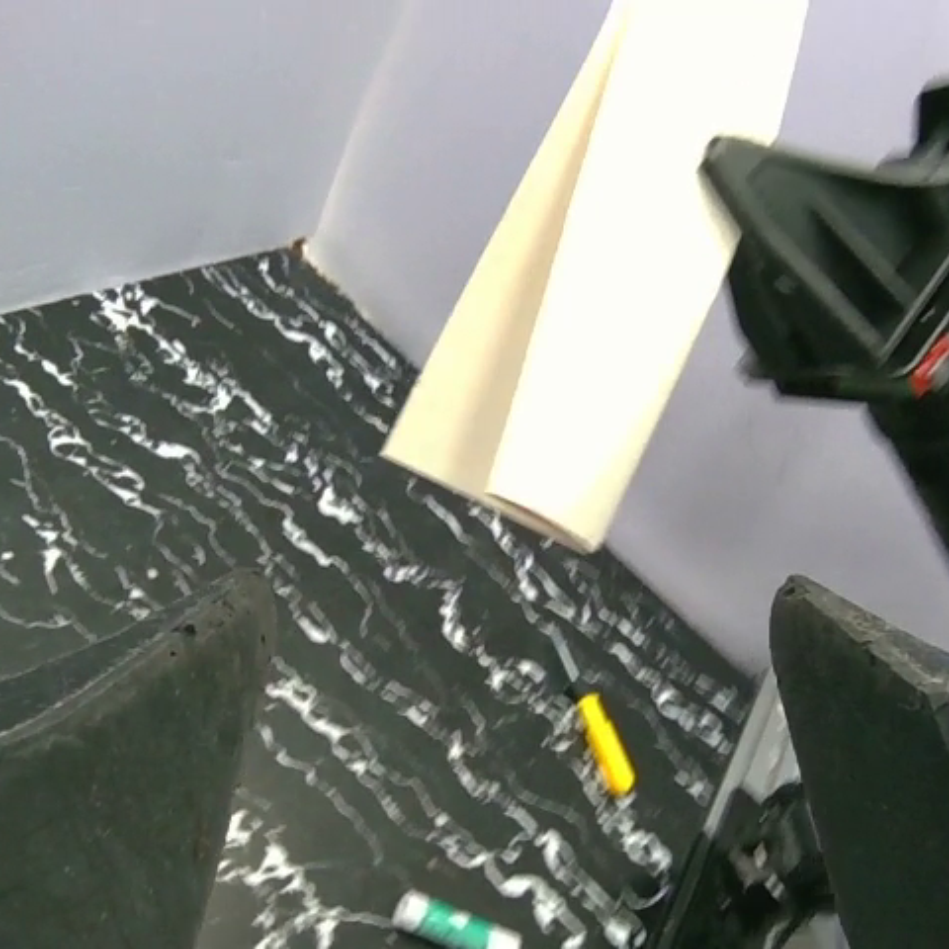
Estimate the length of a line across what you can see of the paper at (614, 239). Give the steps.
Real span: about 6.2 cm
Opposite edges: (515, 194), (718, 287)
Apparent span = sqrt((718 - 515)^2 + (287 - 194)^2) = 223 px
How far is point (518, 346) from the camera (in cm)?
22.7
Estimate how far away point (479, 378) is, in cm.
23.3
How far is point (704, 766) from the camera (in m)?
0.78
